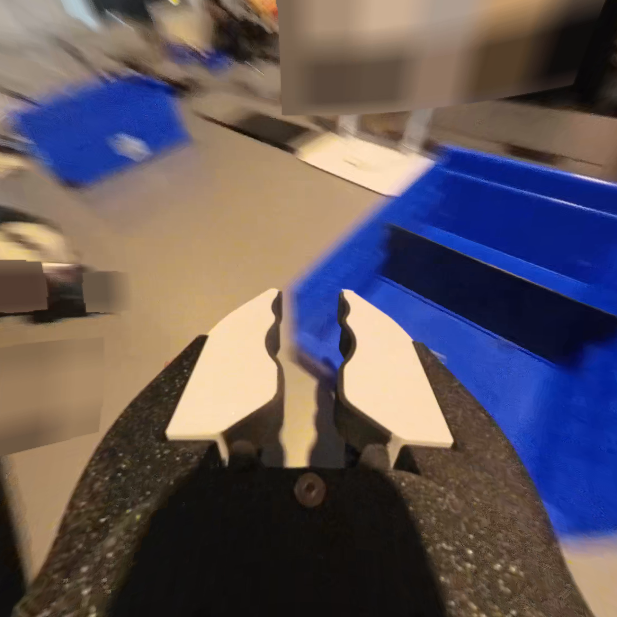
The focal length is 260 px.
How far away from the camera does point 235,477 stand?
0.164 ft

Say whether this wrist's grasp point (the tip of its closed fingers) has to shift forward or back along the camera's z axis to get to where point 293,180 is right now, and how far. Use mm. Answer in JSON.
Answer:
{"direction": "forward", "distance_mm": 340}

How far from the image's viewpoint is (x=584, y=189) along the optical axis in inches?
9.91

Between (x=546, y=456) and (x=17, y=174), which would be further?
(x=17, y=174)

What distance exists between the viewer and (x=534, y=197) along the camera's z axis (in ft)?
0.91

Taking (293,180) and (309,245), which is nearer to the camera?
(309,245)

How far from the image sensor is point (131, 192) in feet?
1.67

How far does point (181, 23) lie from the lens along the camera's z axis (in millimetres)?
3435

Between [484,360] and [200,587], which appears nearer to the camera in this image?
[200,587]

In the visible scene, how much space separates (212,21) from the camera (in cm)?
308.8

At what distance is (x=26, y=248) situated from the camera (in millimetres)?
267

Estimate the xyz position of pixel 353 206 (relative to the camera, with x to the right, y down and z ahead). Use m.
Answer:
(0.074, -0.167, 0.423)

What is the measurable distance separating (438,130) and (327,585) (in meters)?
2.03

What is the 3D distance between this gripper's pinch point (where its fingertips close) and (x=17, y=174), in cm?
86.4

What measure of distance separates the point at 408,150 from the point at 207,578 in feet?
1.87

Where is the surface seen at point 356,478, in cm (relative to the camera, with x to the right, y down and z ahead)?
(0.9, 3.3, 5.0)

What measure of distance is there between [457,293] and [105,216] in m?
0.58

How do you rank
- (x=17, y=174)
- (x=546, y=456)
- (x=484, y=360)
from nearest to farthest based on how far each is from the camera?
(x=546, y=456)
(x=484, y=360)
(x=17, y=174)

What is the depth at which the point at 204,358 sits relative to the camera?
0.268 feet

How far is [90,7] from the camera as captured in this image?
3.86m

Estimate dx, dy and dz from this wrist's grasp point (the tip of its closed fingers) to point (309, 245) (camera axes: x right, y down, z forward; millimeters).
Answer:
(2, -81, 235)

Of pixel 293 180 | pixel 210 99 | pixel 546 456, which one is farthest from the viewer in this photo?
pixel 210 99

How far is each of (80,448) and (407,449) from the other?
314 millimetres

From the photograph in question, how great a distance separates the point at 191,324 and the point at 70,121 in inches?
19.03

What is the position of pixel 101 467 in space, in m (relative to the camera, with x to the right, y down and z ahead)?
(-0.044, 0.034, 0.055)

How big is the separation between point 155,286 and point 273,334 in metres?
0.33

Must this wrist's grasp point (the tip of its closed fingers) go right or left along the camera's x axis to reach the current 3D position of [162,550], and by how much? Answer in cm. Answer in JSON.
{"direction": "left", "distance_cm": 2.3}
